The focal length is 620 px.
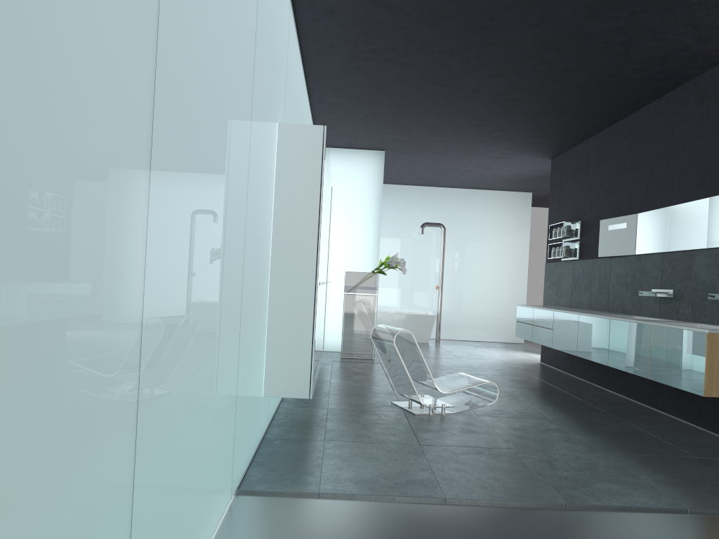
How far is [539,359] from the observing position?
39.7 feet

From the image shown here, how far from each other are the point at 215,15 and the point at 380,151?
9104 mm

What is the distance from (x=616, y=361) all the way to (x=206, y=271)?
5479 mm

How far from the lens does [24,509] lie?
3.89ft

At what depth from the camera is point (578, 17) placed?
556 centimetres

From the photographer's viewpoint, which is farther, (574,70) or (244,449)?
(574,70)

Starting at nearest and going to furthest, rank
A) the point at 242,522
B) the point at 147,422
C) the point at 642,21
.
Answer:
the point at 147,422, the point at 242,522, the point at 642,21

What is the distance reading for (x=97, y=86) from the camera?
1418 mm

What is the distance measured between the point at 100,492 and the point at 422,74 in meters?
6.59

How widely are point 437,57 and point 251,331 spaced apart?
4.06m

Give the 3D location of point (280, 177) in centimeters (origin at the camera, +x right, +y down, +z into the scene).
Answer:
(-64, -85, 502)

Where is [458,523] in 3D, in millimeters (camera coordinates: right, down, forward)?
(566, 1372, 3544)

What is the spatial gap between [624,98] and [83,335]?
7.85 metres

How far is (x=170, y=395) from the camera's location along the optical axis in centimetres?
219

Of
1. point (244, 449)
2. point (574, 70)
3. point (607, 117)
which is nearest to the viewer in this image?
point (244, 449)

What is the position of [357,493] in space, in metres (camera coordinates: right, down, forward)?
(-0.01, 1.32, 3.90)

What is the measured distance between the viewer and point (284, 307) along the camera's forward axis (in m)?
5.03

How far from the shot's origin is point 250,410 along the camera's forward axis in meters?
4.31

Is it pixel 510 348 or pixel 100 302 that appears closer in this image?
pixel 100 302

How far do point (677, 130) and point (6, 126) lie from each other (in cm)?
765

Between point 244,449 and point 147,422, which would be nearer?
point 147,422

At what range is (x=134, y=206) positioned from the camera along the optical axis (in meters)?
1.71

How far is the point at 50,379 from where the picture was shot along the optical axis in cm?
126
